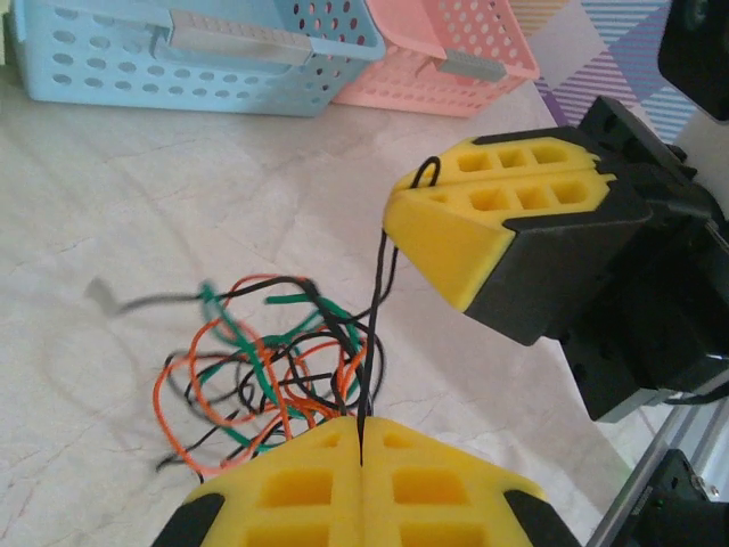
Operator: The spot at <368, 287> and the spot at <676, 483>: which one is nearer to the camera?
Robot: spot at <368, 287>
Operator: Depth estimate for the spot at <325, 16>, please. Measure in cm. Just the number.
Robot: 33.3
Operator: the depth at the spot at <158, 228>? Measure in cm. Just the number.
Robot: 25.7
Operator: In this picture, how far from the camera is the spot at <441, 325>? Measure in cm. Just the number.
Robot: 35.1
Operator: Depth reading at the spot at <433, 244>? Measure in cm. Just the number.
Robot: 13.4
